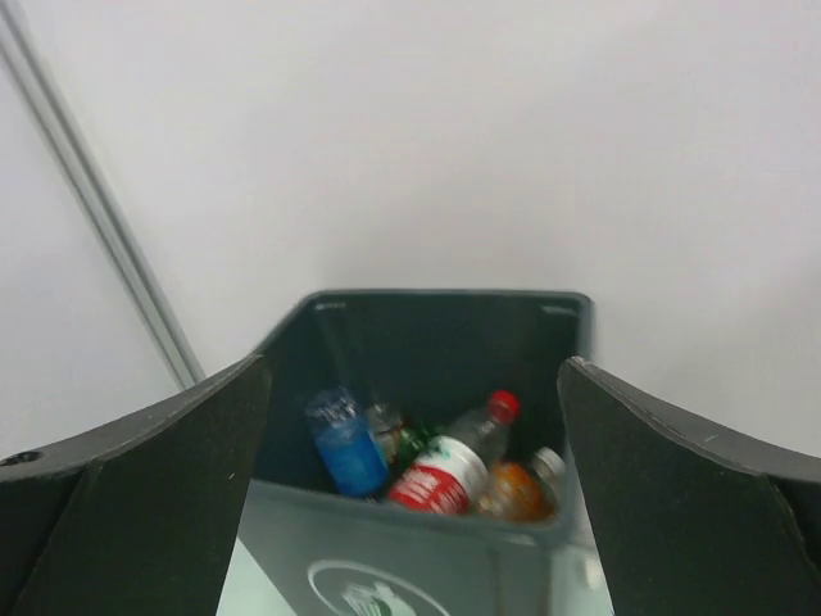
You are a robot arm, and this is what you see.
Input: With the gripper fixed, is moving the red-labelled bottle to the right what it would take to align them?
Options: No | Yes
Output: No
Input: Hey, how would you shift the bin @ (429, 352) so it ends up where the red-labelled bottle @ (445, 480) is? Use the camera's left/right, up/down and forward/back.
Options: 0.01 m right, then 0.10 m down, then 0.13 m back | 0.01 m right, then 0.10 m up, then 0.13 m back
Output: 0.01 m right, then 0.10 m down, then 0.13 m back
